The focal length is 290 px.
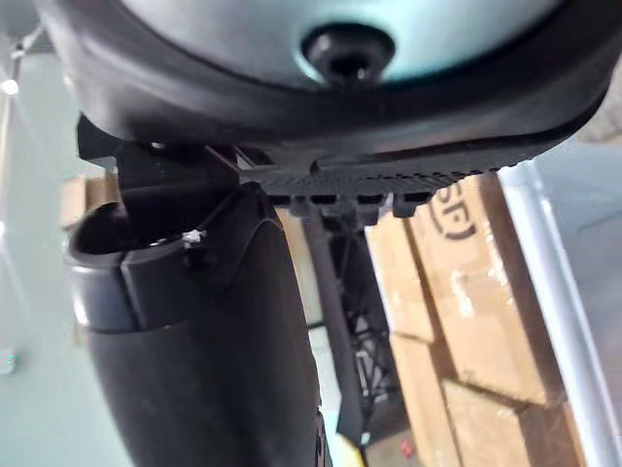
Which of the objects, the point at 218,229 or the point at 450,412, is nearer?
the point at 218,229

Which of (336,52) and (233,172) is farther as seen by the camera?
(233,172)

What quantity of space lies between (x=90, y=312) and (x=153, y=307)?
1.1 cm

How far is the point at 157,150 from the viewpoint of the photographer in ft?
0.190

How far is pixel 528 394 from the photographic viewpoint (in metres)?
0.295

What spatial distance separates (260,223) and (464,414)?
417 millimetres

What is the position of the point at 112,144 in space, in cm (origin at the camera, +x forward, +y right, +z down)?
(6.2, -4.3, -2.0)

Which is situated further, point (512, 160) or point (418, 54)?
point (512, 160)

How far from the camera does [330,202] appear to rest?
10.1cm

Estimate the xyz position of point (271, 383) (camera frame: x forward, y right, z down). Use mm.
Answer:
(65, -10, 32)

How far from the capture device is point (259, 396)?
0.205ft

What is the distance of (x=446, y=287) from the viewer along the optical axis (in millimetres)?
355

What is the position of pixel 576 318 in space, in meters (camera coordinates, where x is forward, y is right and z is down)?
(0.256, 0.228, 0.071)

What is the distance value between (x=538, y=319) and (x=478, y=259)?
79 mm

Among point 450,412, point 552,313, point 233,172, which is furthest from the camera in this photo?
point 450,412

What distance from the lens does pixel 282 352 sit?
0.225 ft

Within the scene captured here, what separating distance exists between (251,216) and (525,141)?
0.062 m

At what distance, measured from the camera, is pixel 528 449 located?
30.9 centimetres

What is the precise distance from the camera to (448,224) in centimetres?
33.4

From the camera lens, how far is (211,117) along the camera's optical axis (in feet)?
0.163

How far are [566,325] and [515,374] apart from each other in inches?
3.31

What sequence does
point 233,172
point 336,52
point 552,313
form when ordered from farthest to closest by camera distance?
point 552,313 → point 233,172 → point 336,52

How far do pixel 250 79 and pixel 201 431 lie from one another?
6.4 centimetres
